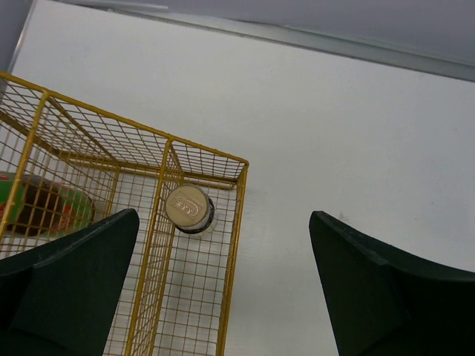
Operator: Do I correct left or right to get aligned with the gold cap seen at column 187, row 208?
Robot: left
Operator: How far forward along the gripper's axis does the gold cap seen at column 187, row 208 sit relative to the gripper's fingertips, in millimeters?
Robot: around 27 mm
